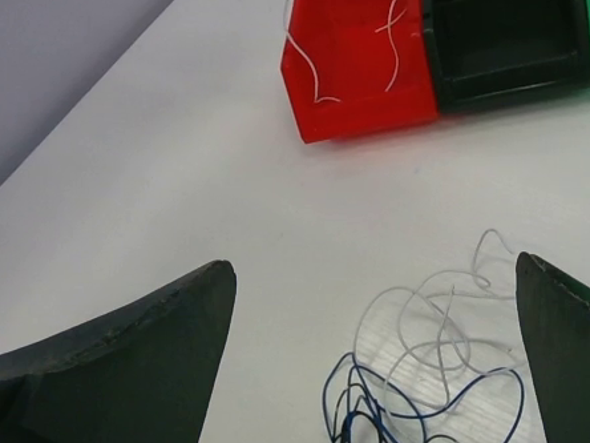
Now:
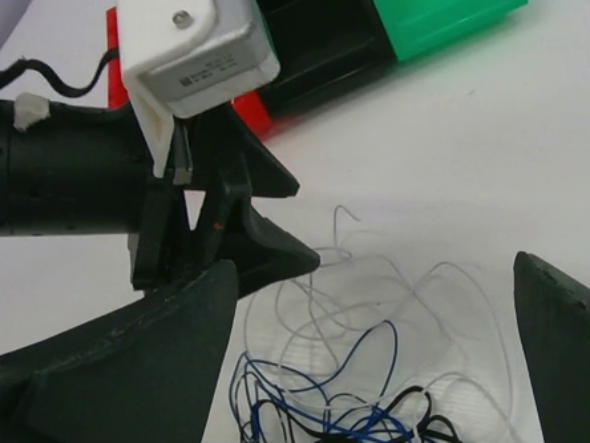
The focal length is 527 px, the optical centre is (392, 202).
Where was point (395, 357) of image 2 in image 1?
[518, 418]
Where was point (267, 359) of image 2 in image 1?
[375, 369]
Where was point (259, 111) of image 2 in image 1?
[428, 102]
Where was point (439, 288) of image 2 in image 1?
hidden
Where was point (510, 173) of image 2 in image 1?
out of view
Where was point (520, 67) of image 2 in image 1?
out of view
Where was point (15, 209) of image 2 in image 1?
moved
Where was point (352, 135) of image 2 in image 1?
[520, 152]
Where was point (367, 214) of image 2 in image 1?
[518, 245]
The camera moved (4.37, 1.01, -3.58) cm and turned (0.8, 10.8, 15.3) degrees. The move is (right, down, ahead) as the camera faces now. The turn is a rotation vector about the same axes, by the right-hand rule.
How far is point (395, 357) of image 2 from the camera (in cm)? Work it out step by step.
In image 1: (518, 418)
Lens distortion: small
Corrected for the turn = (518, 418) rotated by (-0.8, -10.8, -15.3) degrees = (469, 392)
Shift in x = 469 - 395 = 74 px
Pixels from centre = 469 - 392 = 77 px
Depth = (focal length · move right - pixels from centre · move ahead) / shift = (527 · 4.37 - 77 · (-3.58)) / 74 = (2302.99 - (-275.66)) / 74 = 2578.65 / 74 = 34.8 cm
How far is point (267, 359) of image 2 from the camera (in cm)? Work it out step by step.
In image 1: (375, 369)
Lens distortion: small
Corrected for the turn = (375, 369) rotated by (-0.8, -10.8, -15.3) degrees = (322, 392)
Shift in x = 322 - 267 = 55 px
Pixels from centre = 322 - 392 = -70 px
Depth = (focal length · move right - pixels from centre · move ahead) / shift = (527 · 4.37 - (-70) · (-3.58)) / 55 = (2302.99 - 250.6) / 55 = 2052.39 / 55 = 37.3 cm
